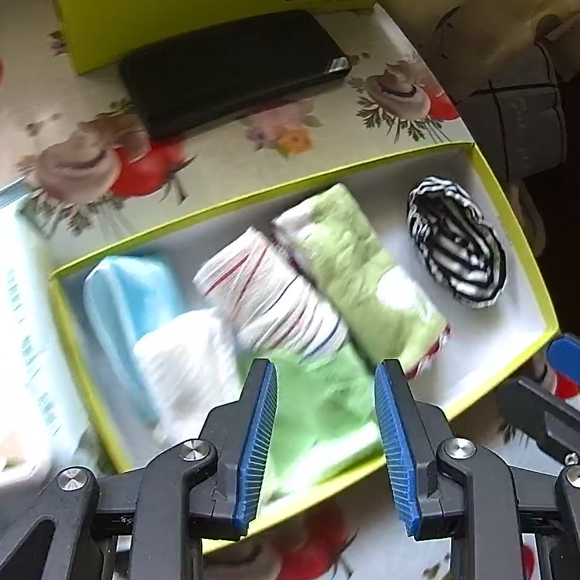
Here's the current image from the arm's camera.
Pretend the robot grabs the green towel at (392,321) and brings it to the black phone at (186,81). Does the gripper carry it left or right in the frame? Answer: left
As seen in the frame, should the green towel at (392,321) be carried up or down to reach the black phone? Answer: up
